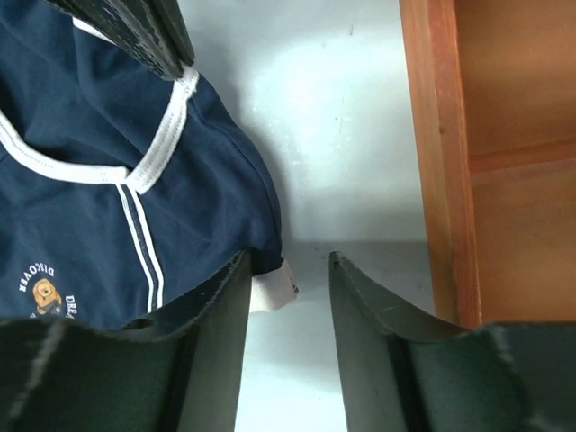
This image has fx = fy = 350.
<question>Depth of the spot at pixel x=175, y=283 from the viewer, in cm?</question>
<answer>Around 17.3cm</answer>
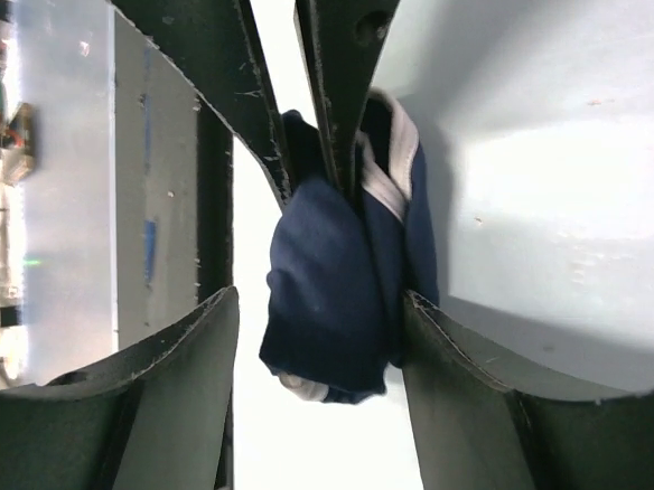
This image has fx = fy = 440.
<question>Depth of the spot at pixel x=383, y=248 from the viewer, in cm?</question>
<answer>Around 13.3cm</answer>
